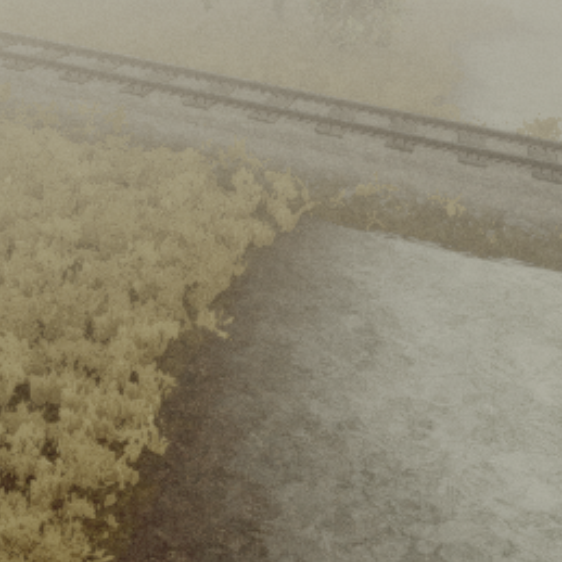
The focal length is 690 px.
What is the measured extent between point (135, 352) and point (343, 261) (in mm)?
4539

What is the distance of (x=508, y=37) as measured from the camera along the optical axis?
32.7 m

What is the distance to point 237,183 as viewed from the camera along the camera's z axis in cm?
1183

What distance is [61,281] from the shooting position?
8367 mm

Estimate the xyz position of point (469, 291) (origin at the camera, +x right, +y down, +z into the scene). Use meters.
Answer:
(2.86, 0.20, 10.95)

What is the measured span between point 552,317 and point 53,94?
1045 centimetres

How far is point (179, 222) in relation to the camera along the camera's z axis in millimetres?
10167

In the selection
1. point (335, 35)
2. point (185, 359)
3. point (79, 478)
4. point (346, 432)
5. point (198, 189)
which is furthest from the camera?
point (335, 35)

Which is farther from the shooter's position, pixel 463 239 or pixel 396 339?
pixel 463 239

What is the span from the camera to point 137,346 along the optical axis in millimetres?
7860

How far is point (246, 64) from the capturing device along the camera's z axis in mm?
20155

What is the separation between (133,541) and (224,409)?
202 centimetres

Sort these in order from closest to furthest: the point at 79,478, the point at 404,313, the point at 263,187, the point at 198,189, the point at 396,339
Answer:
the point at 79,478, the point at 396,339, the point at 404,313, the point at 198,189, the point at 263,187

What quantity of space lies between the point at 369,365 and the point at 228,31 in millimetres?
17306

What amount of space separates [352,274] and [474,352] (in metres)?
2.22

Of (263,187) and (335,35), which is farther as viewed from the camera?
(335,35)

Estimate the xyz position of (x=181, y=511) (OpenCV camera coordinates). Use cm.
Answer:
(-92, 210, 614)

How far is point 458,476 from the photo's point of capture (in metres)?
7.30

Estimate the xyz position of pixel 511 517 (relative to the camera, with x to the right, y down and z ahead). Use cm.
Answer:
(225, 236, 694)

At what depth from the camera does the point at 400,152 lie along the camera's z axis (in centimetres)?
1371

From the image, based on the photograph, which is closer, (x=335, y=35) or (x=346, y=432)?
(x=346, y=432)

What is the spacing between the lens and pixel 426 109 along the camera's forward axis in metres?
17.6

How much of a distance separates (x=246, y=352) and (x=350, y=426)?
1.61 m
